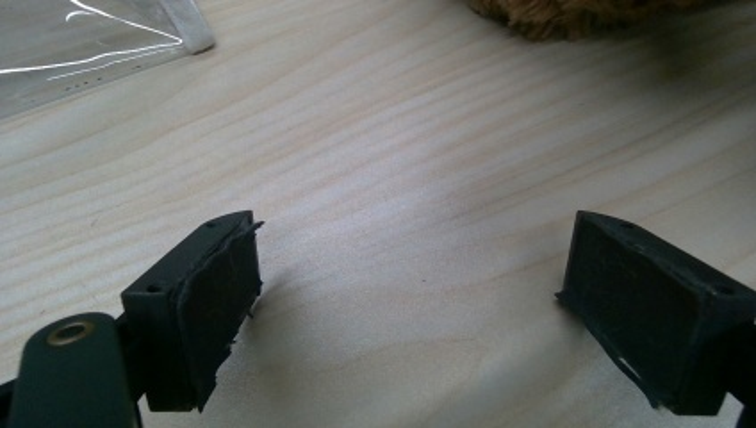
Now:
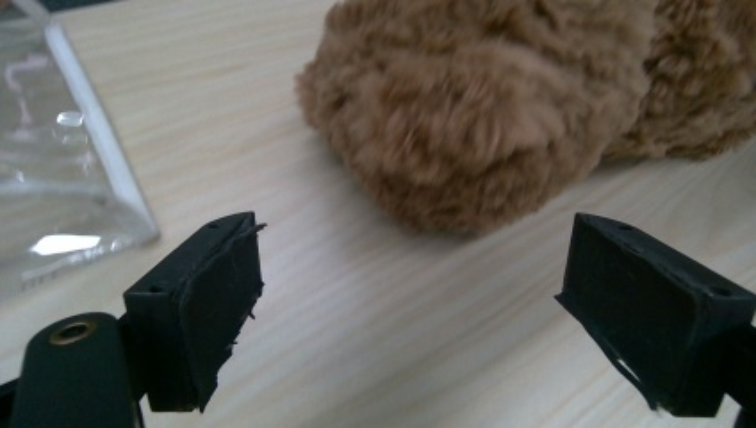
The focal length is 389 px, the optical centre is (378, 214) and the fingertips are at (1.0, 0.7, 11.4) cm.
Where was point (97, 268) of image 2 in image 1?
[145, 73]
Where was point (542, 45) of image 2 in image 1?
out of view
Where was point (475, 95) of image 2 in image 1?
out of view
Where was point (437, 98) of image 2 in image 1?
out of view
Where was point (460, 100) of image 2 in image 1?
out of view
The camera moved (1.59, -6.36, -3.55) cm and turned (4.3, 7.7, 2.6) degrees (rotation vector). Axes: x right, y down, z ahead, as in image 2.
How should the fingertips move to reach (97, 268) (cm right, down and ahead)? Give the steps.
Same point in image 1: (145, 73)
Lens distortion: small
Without the rotation = (145, 73) rotated by (-4.3, -7.7, -2.6) degrees = (68, 106)
Disparity in y = 106 - 268 = -162 px
Pixels from centre = 106 - 214 = -108 px
Depth = (focal length × move down - pixels from centre × move ahead) / disparity = (389 × (-6.36) - (-108) × (-3.55)) / (-162) = (-2474.04 - 383.4) / (-162) = -2857.44 / (-162) = 17.6 cm
Right of the camera ≈ -12.9 cm
Down from the camera ≈ 2.5 cm
From the fingertips = (right, down, depth) - fingertips = (-12.9, 2.5, 17.6) - (1.0, 0.7, 11.4) = (-13.9, 1.8, 6.2) cm
If I closed now, would that point be between the fingertips? no
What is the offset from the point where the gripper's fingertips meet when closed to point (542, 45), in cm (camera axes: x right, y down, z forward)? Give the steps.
Same point in image 1: out of view, so can't triangulate
Depth ≈ 13.0 cm
Right of the camera = (x - centre x) × depth / focal length = (542 - 378) × 13.0 / 389 = 5.5 cm
Down from the camera = (y - centre y) × depth / focal length = (45 - 214) × 13.0 / 389 = -5.6 cm
From the fingertips = (right, down, depth) - fingertips = (5.5, -5.6, 13.0) - (1.0, 0.7, 11.4) = (4.5, -6.3, 1.6) cm
If I closed now, would that point be between the fingertips? no
